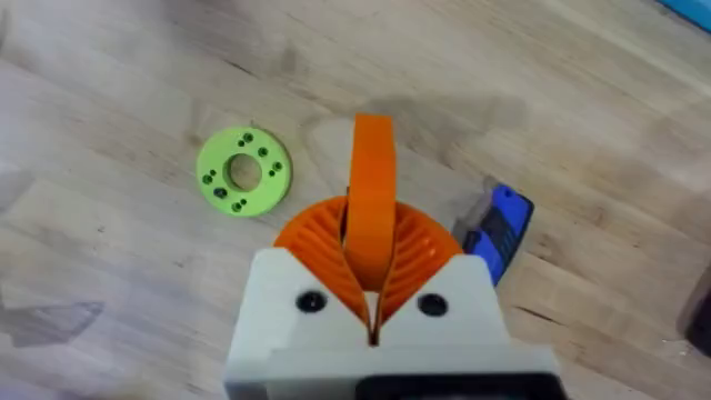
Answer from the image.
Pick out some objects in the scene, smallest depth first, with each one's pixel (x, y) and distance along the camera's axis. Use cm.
1. lime green ring: [216, 186], 39.4 cm
2. blue object: [499, 235], 40.1 cm

